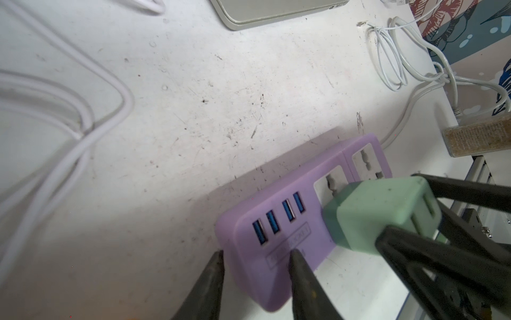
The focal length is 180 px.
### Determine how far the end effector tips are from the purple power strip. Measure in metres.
That's about 0.005 m.

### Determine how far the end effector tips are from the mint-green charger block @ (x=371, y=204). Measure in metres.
That's about 0.070 m.

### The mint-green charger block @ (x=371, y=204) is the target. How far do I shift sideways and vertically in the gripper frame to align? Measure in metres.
You'd move 0.065 m right and 0.022 m up.

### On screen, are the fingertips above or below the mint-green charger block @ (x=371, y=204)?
In the photo, the fingertips are below the mint-green charger block @ (x=371, y=204).

